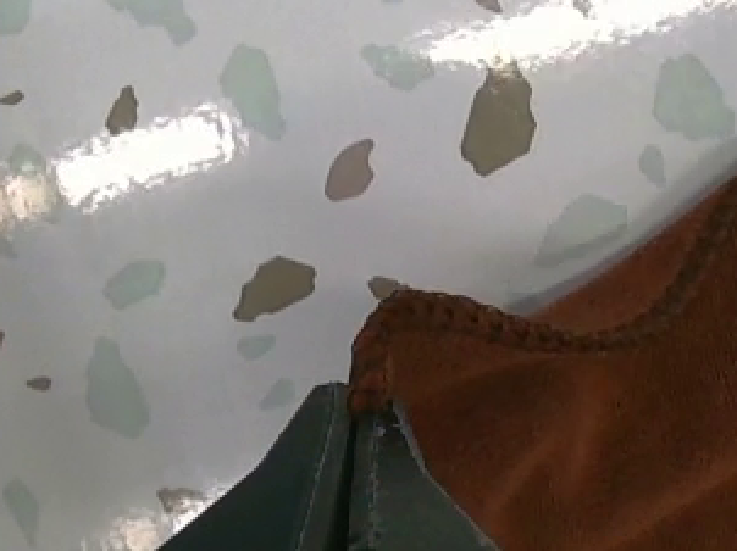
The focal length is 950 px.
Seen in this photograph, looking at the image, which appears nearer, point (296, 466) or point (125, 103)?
point (296, 466)

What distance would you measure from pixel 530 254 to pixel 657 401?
0.135 ft

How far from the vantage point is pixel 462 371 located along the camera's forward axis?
0.196 metres

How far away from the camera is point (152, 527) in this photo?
21.2cm

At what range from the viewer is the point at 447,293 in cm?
19.7

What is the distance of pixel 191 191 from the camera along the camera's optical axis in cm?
19.9

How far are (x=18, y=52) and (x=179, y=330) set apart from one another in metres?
0.066

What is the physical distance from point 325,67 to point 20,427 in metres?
0.102

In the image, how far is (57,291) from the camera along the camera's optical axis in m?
0.204

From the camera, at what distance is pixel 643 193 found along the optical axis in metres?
0.193

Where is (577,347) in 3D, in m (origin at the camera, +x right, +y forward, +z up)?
(0.043, 0.195, -0.015)

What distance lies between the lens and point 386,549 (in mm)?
86

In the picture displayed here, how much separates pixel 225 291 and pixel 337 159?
0.036m

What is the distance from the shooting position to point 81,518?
0.212 metres

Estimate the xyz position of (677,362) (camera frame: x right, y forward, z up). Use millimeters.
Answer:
(65, 197, -18)

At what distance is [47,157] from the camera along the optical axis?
0.654 ft

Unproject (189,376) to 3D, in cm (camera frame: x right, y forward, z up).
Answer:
(-3.8, 20.5, -2.2)

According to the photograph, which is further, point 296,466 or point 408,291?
point 408,291

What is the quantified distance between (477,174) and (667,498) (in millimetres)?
80

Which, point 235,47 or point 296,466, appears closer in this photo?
point 296,466

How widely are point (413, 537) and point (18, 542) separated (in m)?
0.154
